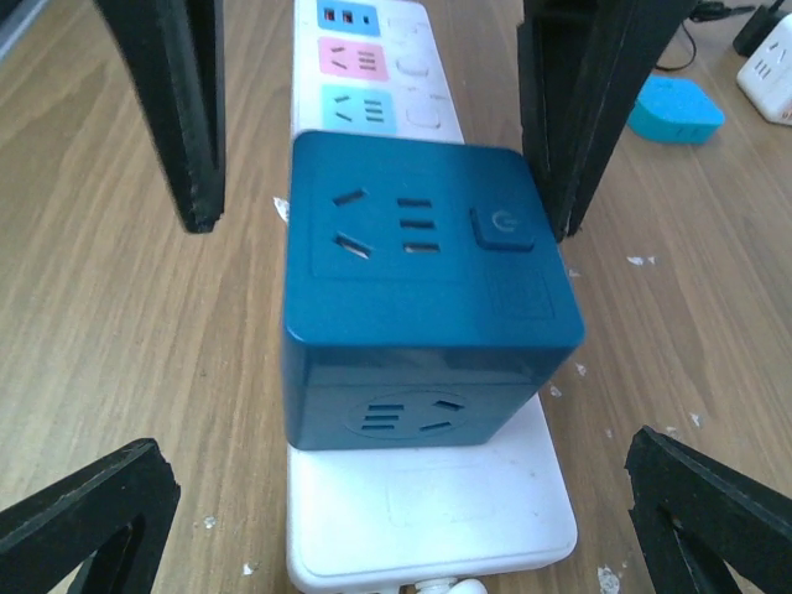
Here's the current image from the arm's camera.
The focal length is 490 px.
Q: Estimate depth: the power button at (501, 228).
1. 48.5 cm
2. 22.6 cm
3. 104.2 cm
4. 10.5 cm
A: 4
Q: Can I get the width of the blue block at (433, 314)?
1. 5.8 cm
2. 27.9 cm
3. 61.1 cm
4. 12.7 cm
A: 1
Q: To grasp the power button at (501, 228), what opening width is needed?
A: 1.3 cm
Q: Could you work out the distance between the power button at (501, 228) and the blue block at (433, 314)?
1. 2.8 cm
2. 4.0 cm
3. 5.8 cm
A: 1
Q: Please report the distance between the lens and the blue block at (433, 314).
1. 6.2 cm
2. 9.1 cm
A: 2
